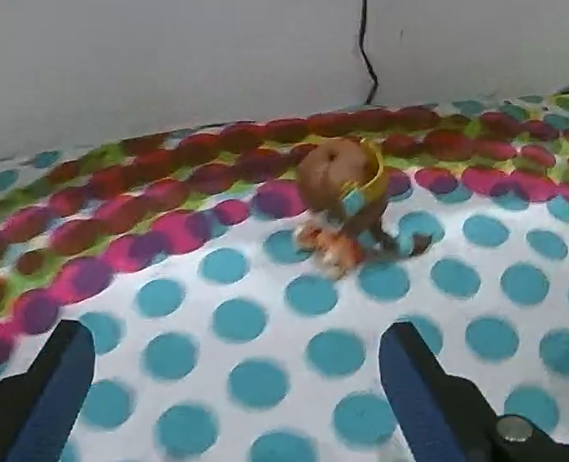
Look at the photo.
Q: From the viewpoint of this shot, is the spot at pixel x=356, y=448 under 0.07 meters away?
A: no
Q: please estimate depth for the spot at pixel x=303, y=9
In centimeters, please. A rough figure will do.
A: 29 centimeters
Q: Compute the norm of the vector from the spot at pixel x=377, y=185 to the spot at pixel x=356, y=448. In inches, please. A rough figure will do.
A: 4 inches
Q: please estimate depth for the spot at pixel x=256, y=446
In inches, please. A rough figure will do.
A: 7 inches
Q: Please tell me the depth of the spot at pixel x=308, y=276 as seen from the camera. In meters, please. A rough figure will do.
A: 0.23 meters
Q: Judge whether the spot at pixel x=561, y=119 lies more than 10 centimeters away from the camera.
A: yes
